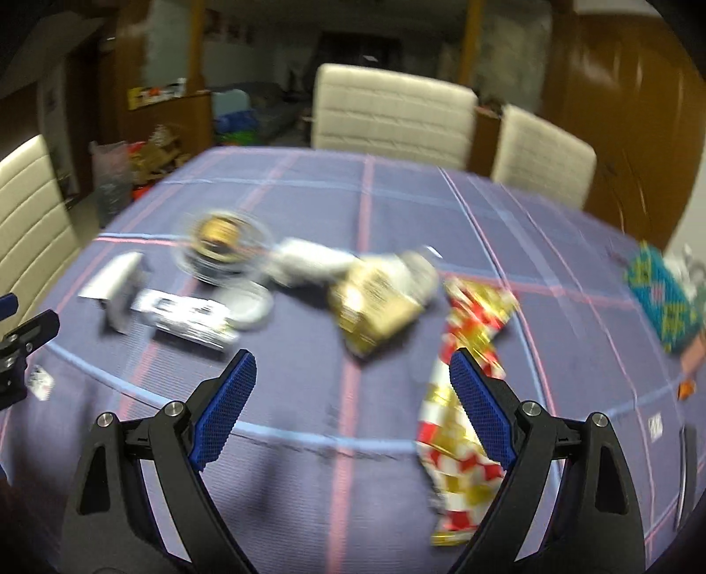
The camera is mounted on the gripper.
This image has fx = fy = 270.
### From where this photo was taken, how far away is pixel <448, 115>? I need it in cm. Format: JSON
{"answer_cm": 54.6}

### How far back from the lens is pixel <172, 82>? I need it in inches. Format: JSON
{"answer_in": 61.9}

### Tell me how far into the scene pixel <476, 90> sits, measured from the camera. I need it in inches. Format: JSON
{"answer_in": 70.4}

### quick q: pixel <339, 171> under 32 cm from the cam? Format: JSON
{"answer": false}

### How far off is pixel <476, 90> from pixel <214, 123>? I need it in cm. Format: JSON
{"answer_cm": 231.2}

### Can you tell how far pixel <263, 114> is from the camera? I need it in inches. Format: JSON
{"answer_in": 121.9}

